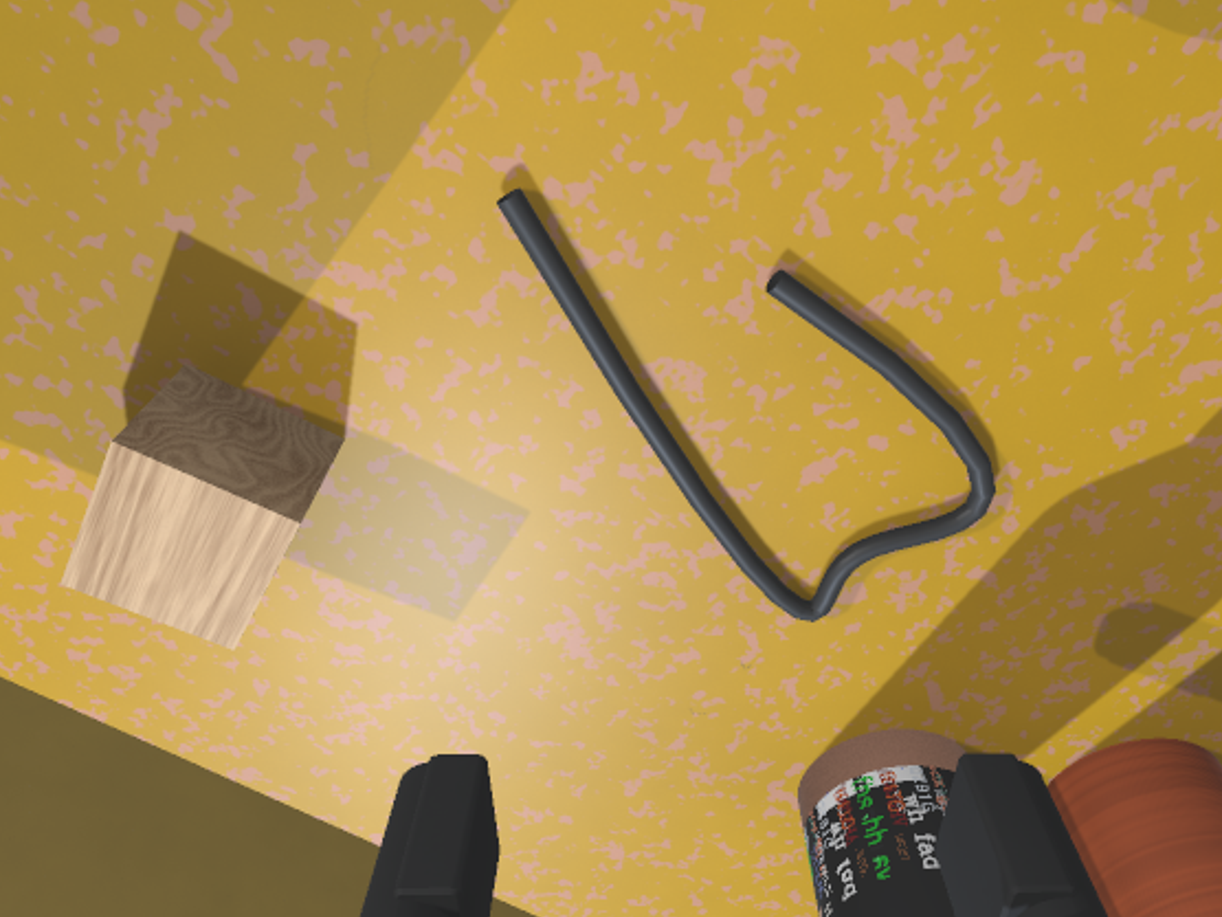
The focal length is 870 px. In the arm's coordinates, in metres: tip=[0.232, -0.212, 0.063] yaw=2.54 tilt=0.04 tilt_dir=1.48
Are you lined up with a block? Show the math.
Block: at (198, 506)
Going straight down, the gripper lands at: (679, 397)
Gap right in the image ≈ -0.108 m
Gap up in the image ≈ -0.006 m
Image right, in the arm's axes = (cos(yaw), sin(yaw)) = (cos(2.54), sin(2.54)) = (-0.824, 0.566)
Image up, in the arm's axes = (-sin(yaw), cos(yaw)) = (-0.566, -0.824)
Move = gap right × image right + gap up × image up = -0.108 × (-0.824, 0.566) + (-0.006) × (-0.566, -0.824) = (0.092, -0.056) m
Goal = tip + move = (0.232, -0.212) + (0.092, -0.056) = (0.324, -0.268) m
Distance to move = √(0.092² + (-0.056)²) = 0.108 m
Lined up (within 0.02 m)? 0.108 ≥ 0.02, so no
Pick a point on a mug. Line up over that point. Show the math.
Mug: at (1196, 878)
Going straight down, the gripper lands at: (679, 397)
Gap right in the image ≈ 0.155 m
Gap up in the image ≈ -0.137 m
Image right, in the arm's axes = (cos(yaw), sin(yaw)) = (cos(2.54), sin(2.54)) = (-0.824, 0.566)
Image up, in the arm's axes = (-sin(yaw), cos(yaw)) = (-0.566, -0.824)
Move = gap right × image right + gap up × image up = 0.155 × (-0.824, 0.566) + (-0.137) × (-0.566, -0.824) = (-0.050, 0.201) m
Goal = tip + move = (0.232, -0.212) + (-0.050, 0.201) = (0.182, -0.011) m
Distance to move = √((-0.050)² + 0.201²) = 0.207 m
Already lined up (within 0.02 m)? 0.207 ≥ 0.02, so no
